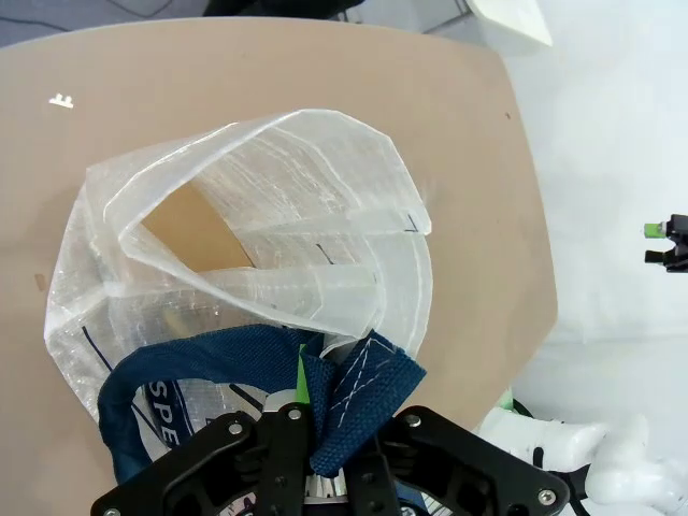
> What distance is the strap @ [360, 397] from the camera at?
The camera is 4.3 inches from the strap @ [360, 397].
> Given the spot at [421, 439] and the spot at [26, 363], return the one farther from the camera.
The spot at [26, 363] lies farther out.
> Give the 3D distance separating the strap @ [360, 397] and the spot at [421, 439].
roughly 0.9 inches
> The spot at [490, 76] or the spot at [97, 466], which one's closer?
The spot at [97, 466] is in front.
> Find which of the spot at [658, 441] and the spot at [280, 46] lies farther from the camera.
The spot at [658, 441] is the more distant one.
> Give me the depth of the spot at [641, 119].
Roughly 34.2 inches from the viewpoint.
